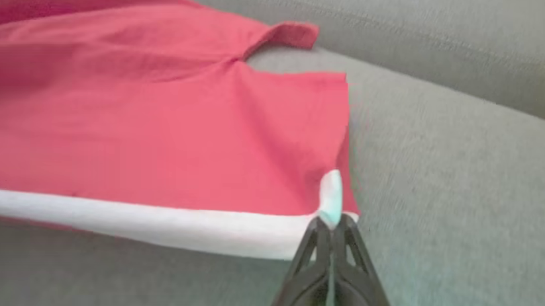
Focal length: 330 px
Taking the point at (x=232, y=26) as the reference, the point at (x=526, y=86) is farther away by 6.7 cm.
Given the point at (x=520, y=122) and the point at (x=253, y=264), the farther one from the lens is the point at (x=520, y=122).
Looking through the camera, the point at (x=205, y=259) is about 15.3 cm away.
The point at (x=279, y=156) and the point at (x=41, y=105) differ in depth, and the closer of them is the point at (x=279, y=156).
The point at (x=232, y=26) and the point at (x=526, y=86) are 34.9 cm apart.
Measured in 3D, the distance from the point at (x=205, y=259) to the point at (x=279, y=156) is 6.6 cm.
